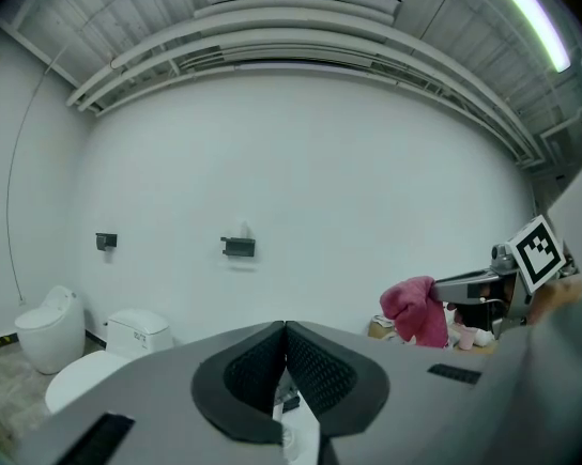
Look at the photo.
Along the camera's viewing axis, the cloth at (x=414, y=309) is 17.2 cm out.
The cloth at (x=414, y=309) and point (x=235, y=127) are 124.2 cm apart.
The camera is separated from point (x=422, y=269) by 88.1 cm.
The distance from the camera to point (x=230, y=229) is 88.7 cm.
